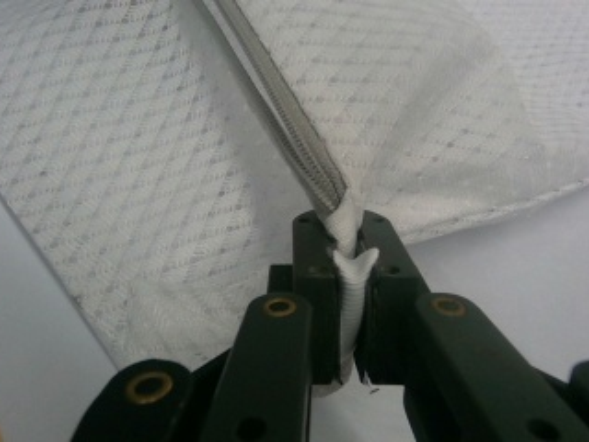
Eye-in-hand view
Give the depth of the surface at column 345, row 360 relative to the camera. 8.2 centimetres
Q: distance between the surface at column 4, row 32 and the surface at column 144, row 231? 10.9 centimetres
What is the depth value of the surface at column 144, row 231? 11.3 centimetres
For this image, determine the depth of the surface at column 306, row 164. 9.6 centimetres
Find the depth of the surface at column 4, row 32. 15.4 centimetres
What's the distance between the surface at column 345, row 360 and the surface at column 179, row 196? 7.0 centimetres
